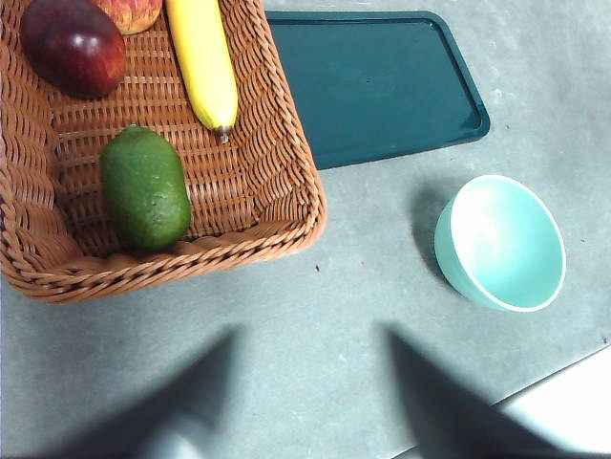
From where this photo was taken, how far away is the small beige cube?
I don't see any small beige cube in this image.

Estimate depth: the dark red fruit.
0.278m

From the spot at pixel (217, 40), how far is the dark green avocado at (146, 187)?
0.140m

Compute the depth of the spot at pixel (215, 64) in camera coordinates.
0.330m

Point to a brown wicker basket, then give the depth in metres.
(287, 205), 0.318m

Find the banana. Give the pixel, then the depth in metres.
(202, 62), 0.328m

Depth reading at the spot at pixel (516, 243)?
0.424m

